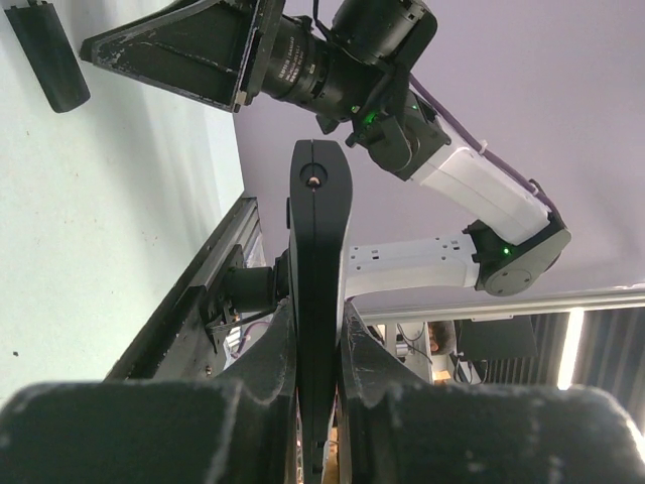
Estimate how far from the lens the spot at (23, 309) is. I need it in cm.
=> Estimated at 20.4 cm.
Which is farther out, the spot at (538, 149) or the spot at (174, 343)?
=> The farther one is the spot at (538, 149).
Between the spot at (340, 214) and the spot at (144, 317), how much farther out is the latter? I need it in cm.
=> By about 24.9 cm.
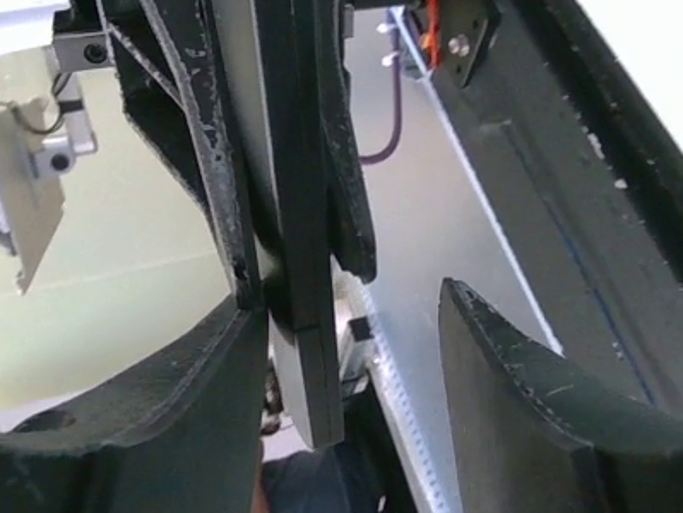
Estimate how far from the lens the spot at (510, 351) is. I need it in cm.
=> Estimated at 9.8 cm.
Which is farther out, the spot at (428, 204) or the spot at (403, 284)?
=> The farther one is the spot at (403, 284).
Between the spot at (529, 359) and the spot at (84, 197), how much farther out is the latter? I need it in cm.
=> By about 148.1 cm.
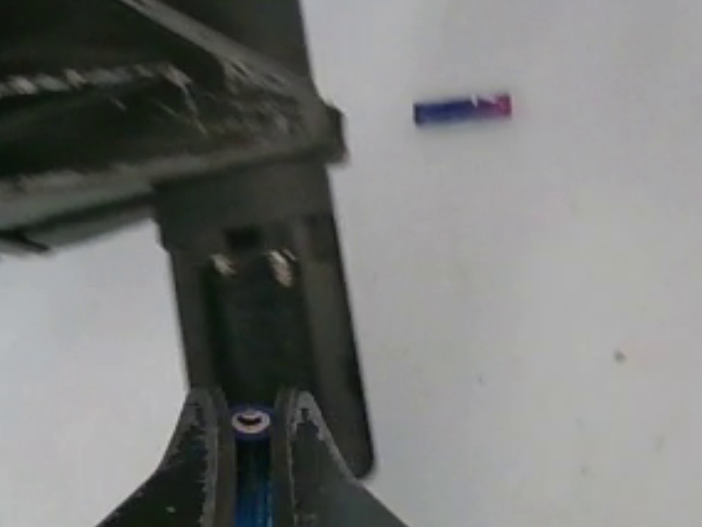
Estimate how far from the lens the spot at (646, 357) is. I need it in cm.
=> Estimated at 37.6 cm.
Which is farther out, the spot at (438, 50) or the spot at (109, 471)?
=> The farther one is the spot at (438, 50).
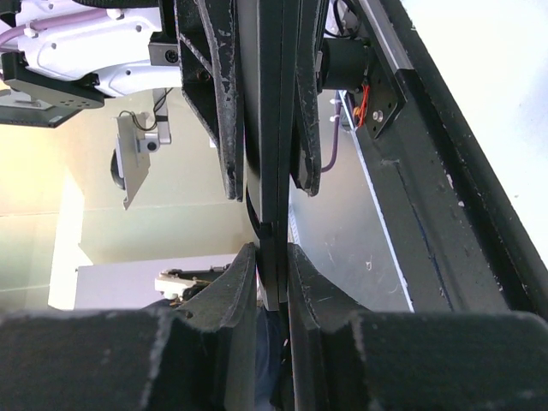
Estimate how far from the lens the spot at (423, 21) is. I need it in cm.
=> Estimated at 34.0 cm.
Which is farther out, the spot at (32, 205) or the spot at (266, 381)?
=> The farther one is the spot at (32, 205).
